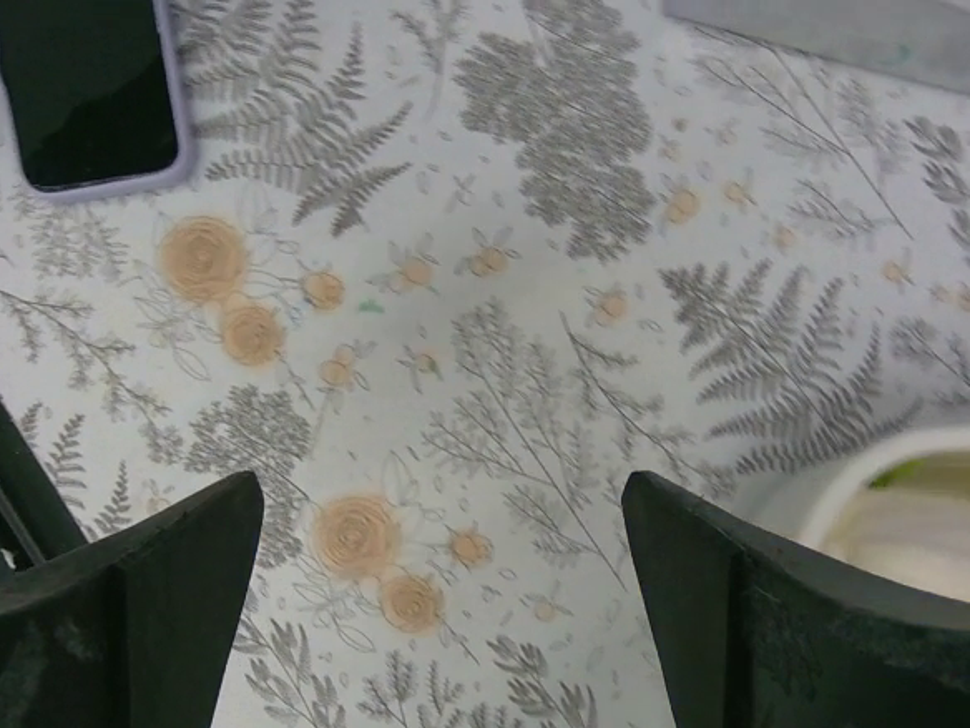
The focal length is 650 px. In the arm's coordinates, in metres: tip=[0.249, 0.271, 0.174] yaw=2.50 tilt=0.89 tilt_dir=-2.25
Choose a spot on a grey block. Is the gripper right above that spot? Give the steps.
Grey block: pixel (837, 25)
Spot straight below the gripper: (426, 455)
Error right in the image ~ 0.187 m
Error up in the image ~ 0.193 m
Image right, in the arm's axes = (cos(yaw), sin(yaw)) = (cos(2.50), sin(2.50)) = (-0.801, 0.598)
Image up, in the arm's axes = (-sin(yaw), cos(yaw)) = (-0.598, -0.801)
Move = error right * image right + error up * image up = 0.187 * (-0.801, 0.598) + 0.193 * (-0.598, -0.801) = (-0.265, -0.043) m
Goal = tip + move = (0.249, 0.271) + (-0.265, -0.043) = (-0.016, 0.228) m
Distance to move = sqrt((-0.265)**2 + (-0.043)**2) = 0.268 m
Lined up (within 0.02 m)? 0.268 >= 0.02, so no
